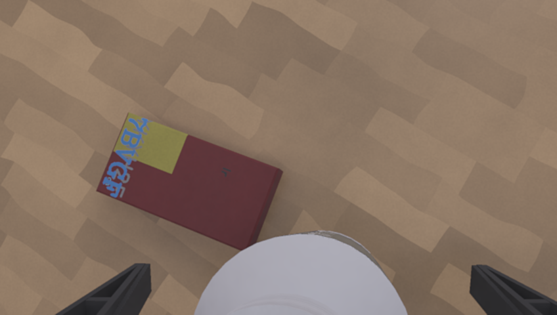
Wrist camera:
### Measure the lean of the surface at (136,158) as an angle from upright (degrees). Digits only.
90

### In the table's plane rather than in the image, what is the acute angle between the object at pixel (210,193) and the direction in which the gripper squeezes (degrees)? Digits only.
21

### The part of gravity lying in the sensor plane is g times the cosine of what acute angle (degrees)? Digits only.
79

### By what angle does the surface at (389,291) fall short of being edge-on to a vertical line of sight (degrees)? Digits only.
26

